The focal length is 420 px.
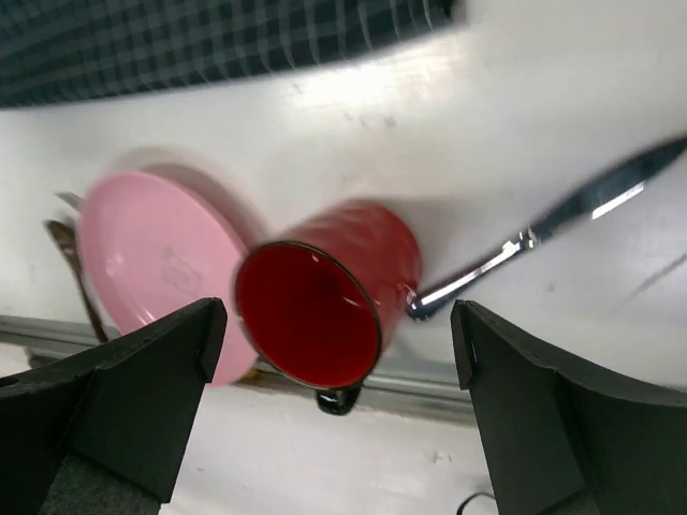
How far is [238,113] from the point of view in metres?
0.282

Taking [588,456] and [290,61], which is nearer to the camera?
[588,456]

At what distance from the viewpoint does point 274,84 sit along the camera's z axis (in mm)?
263

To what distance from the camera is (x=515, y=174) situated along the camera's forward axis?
225 millimetres

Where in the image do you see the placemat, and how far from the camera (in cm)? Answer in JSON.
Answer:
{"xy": [215, 43], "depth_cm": 26.0}

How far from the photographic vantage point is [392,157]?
250 mm

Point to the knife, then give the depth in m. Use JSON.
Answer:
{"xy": [546, 225], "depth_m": 0.227}

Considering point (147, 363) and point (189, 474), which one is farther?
point (189, 474)

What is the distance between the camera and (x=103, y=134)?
0.346 metres

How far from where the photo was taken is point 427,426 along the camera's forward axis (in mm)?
316

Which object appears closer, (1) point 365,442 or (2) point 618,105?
(2) point 618,105

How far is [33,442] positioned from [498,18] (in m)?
0.230

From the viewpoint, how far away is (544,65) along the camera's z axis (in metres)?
0.200

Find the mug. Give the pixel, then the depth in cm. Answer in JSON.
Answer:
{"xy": [323, 300], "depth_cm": 28.4}

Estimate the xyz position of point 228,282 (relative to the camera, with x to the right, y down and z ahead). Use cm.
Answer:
(-10.5, 2.4, 35.4)

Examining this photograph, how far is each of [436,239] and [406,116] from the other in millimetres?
75

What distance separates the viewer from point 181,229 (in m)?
0.347

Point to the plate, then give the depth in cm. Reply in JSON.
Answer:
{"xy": [151, 258], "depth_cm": 38.0}

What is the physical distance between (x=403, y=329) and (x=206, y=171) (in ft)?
0.612

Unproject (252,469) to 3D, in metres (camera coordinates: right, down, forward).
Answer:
(-0.109, 0.233, 0.454)

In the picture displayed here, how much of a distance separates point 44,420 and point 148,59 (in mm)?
285

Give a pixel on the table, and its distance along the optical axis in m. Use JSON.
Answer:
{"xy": [483, 107], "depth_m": 0.219}
